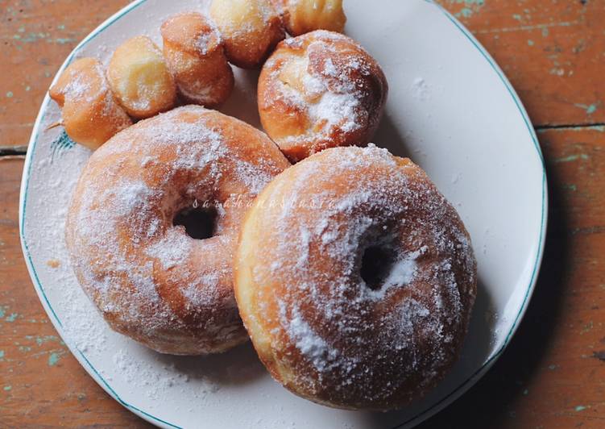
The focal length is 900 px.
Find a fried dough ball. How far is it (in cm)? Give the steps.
Position in the image: (88, 104)
Edges: (72, 63), (103, 143)
Apparent size = sqrt((103 - 72)**2 + (143 - 63)**2) = 86 px
True size ~ 3.2 cm
Distance = focal length * true size / apparent size = 900 * 3.2 / 86 = 33.5 cm
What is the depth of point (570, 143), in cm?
37.5
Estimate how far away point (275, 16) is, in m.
0.341
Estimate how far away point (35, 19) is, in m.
0.375
